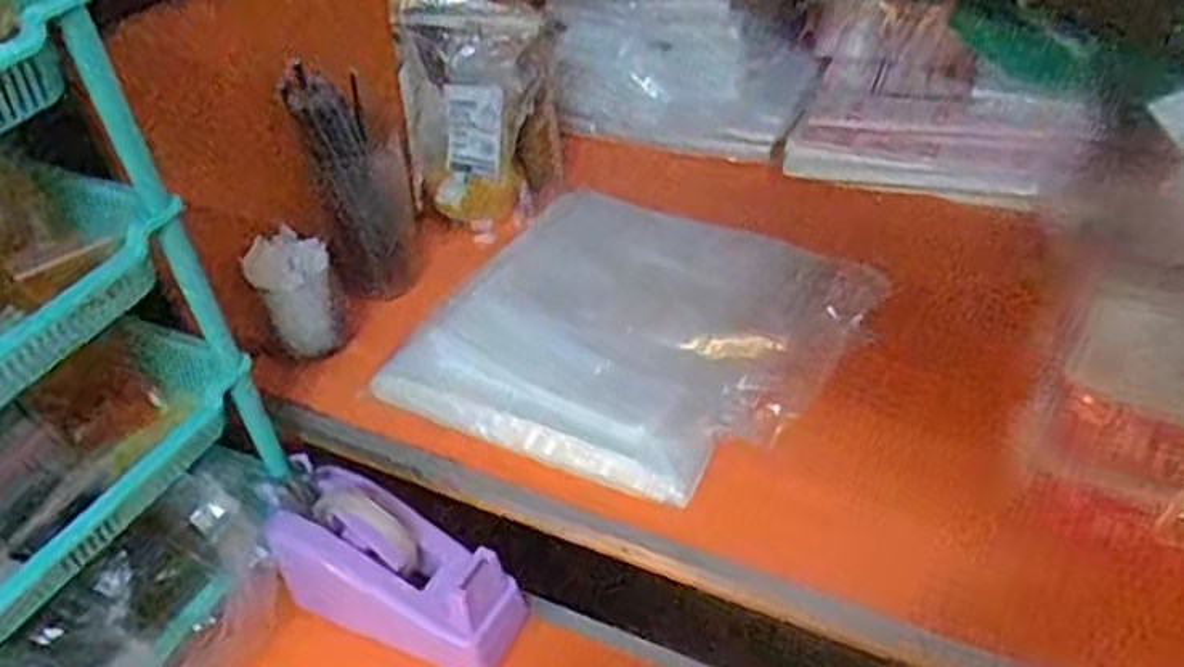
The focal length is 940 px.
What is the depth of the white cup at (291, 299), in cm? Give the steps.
Opposite edges: (273, 233), (327, 354)
True size ≈ 11.6 cm
Apparent size = √((327 − 273)² + (354 − 233)²) = 133 px
Depth = focal length × true size / apparent size = 940 × 11.6 / 133 = 82.0 cm
